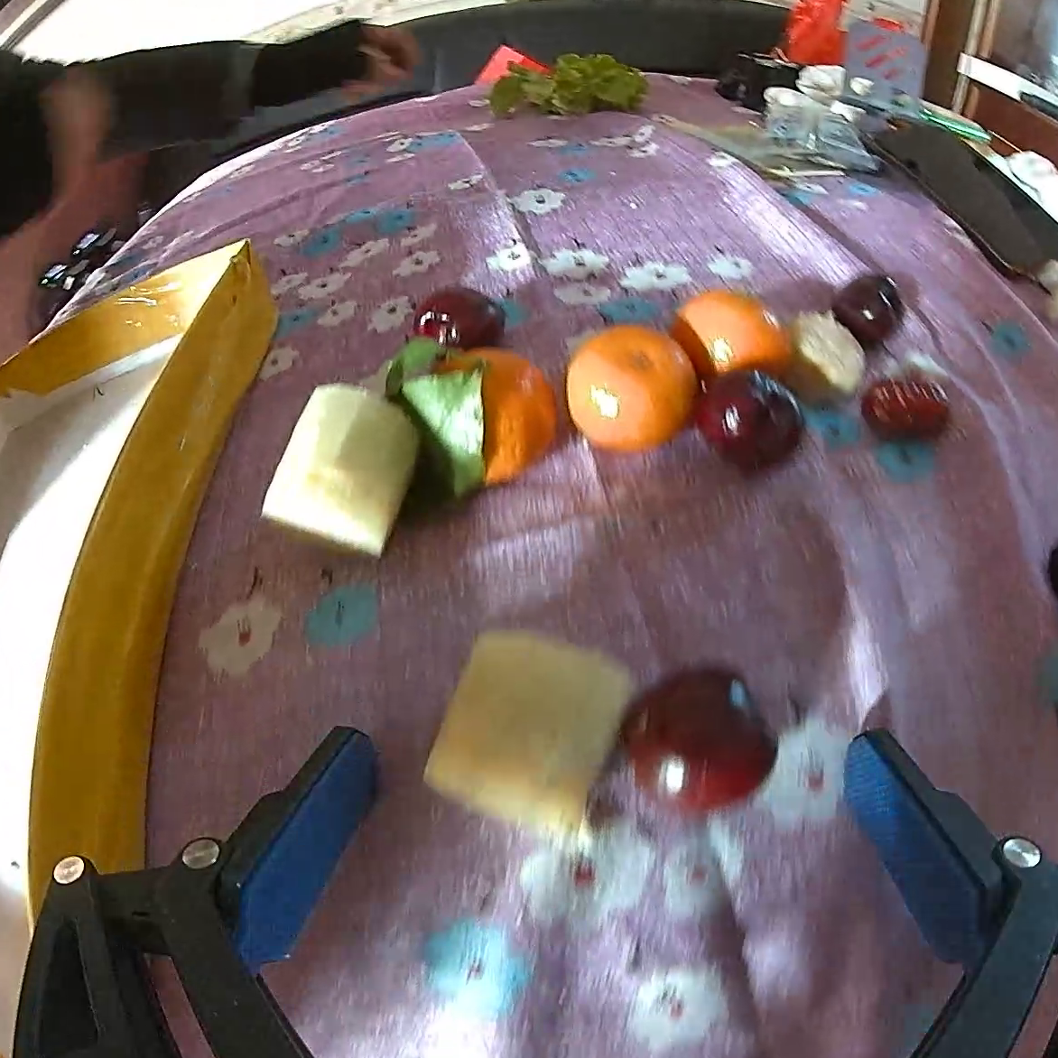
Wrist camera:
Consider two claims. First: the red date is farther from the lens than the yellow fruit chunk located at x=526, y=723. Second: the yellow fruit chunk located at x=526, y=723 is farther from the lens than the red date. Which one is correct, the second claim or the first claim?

The first claim.

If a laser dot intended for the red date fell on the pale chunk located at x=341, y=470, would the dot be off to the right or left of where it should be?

Left.

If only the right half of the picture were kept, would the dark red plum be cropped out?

No.

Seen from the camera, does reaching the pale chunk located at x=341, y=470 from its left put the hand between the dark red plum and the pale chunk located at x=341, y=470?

No.

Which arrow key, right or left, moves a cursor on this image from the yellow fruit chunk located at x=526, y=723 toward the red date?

Right.

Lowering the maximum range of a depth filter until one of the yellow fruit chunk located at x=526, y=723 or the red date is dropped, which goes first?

The red date.

